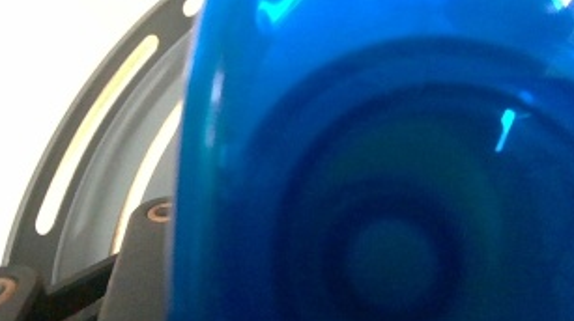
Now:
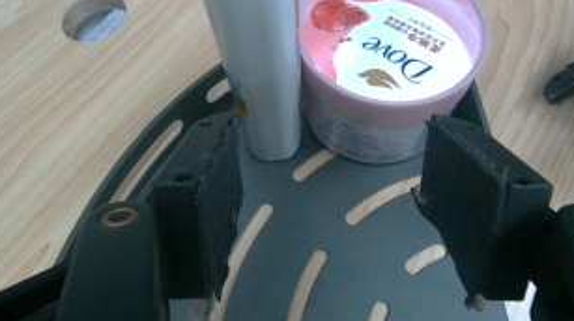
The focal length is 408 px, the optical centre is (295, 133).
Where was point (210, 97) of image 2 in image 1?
[188, 11]
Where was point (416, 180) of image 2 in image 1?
hidden
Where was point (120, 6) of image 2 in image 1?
out of view
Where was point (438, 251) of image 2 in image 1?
hidden
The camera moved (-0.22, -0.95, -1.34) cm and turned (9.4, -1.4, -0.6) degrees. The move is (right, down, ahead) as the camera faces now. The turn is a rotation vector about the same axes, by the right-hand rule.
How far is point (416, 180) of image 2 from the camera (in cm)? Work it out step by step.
Match in image 1: hidden, so can't triangulate
Depth by eye: about 23.9 cm
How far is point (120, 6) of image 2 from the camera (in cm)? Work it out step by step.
Match in image 1: out of view, so can't triangulate
Depth by eye: about 32.2 cm
